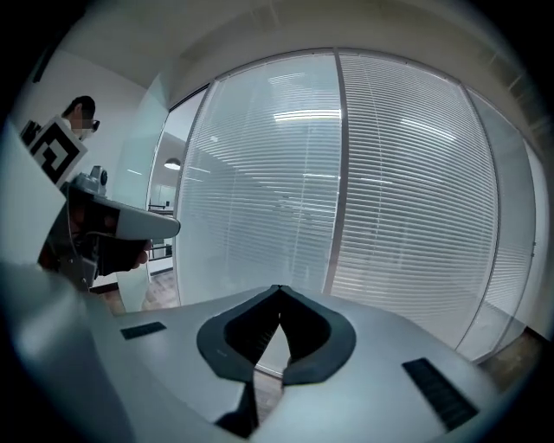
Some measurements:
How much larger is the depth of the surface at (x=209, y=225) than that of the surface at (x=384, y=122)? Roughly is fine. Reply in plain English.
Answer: From the viewpoint, the surface at (x=209, y=225) is farther than the surface at (x=384, y=122) by approximately 31 centimeters.
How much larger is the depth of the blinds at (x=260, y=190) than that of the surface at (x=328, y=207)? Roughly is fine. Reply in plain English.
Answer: From the viewpoint, the blinds at (x=260, y=190) is farther than the surface at (x=328, y=207) by approximately 10 centimeters.
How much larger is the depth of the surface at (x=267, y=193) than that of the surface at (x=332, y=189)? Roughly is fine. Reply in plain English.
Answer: From the viewpoint, the surface at (x=267, y=193) is farther than the surface at (x=332, y=189) by approximately 10 centimeters.
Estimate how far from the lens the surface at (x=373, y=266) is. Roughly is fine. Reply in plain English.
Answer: The estimated depth of the surface at (x=373, y=266) from the camera is 46 centimeters.
